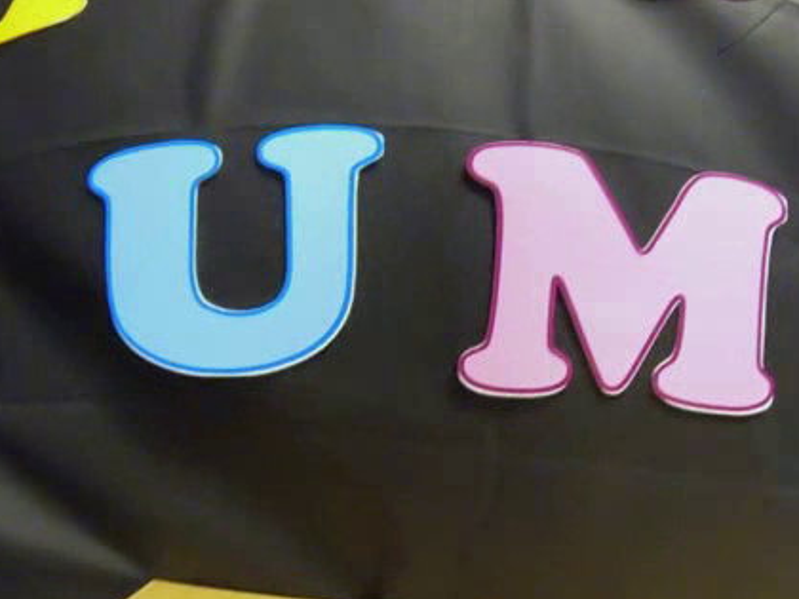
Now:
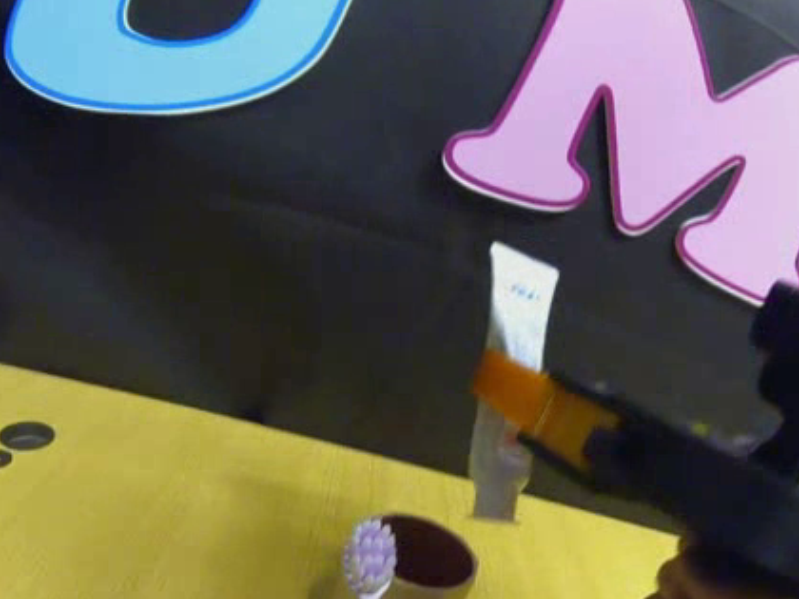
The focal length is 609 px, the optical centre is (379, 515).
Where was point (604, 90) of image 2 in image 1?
[556, 280]
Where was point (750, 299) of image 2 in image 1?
[731, 412]
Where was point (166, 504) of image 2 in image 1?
out of view
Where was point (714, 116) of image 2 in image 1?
[646, 268]
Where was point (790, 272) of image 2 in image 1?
[757, 378]
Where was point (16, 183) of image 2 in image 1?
[145, 438]
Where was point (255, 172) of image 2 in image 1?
[326, 412]
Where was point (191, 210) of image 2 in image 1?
[286, 447]
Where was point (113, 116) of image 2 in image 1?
[216, 379]
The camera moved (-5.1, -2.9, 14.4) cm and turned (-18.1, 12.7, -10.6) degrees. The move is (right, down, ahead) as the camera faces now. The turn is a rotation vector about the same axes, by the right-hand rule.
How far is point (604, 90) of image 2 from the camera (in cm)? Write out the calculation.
Match in image 1: (556, 280)
Lens distortion: too large to triangulate
Depth by eye: about 33.6 cm
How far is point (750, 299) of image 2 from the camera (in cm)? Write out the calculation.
Match in image 1: (731, 412)
Lens distortion: too large to triangulate
Depth by eye: about 45.8 cm
